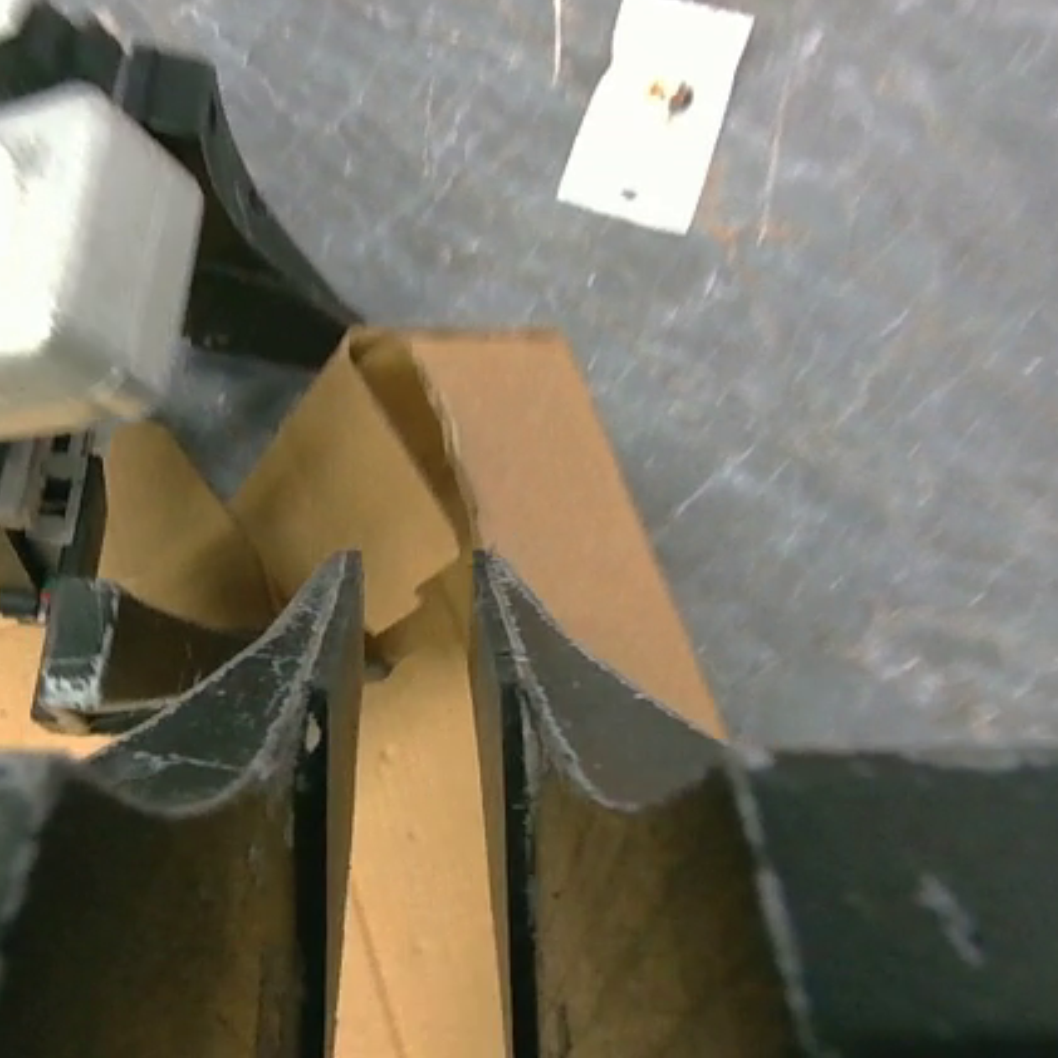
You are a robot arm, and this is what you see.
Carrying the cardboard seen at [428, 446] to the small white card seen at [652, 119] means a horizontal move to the right in the frame.
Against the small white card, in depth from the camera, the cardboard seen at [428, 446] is closer.
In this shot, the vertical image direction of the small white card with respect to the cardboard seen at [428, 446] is up.
